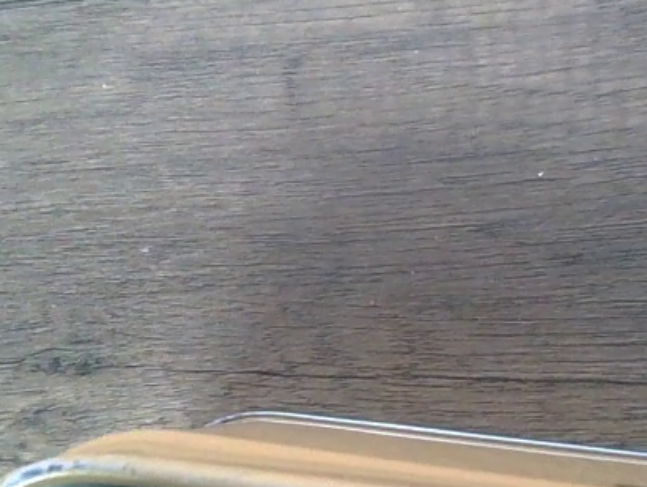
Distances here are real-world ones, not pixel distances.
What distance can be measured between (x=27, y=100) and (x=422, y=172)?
8.1 centimetres

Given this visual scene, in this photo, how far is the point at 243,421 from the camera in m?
0.108

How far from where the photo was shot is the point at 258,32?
125 mm

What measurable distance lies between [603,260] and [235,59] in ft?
0.261

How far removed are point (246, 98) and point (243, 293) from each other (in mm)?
38

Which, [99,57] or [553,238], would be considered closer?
[553,238]

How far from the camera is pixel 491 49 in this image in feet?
0.381

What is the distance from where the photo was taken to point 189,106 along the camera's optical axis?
0.405 ft

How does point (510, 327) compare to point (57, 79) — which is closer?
point (510, 327)

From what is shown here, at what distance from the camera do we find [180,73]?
12.5 centimetres

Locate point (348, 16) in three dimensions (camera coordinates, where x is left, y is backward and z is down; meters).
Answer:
(-0.005, -0.122, -0.044)

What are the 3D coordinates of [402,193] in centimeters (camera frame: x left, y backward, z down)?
(-1.5, -11.3, -0.9)

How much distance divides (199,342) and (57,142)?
0.163 ft

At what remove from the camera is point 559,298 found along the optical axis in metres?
0.104

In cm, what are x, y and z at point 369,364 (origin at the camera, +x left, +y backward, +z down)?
(-0.8, -10.7, 2.1)

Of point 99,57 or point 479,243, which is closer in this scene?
point 479,243

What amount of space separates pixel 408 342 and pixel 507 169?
0.036 m

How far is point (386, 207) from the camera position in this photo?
0.371 feet

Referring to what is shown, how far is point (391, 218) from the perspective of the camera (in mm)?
112

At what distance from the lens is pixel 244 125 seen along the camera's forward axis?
12.1cm

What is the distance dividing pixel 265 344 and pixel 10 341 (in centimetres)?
4.9
